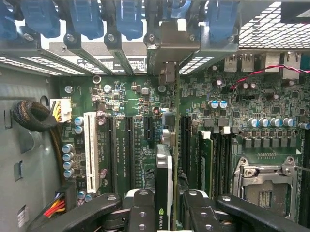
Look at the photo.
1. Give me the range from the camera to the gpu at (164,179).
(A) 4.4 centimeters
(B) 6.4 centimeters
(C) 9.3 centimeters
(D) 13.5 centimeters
D
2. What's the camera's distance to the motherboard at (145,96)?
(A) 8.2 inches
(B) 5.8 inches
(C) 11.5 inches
A
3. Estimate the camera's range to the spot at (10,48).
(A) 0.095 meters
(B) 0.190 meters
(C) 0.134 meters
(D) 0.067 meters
A
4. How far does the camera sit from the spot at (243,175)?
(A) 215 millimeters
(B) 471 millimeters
A
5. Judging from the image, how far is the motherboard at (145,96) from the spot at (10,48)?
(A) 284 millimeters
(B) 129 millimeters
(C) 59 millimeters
B
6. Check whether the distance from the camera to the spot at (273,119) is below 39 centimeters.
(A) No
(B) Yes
B
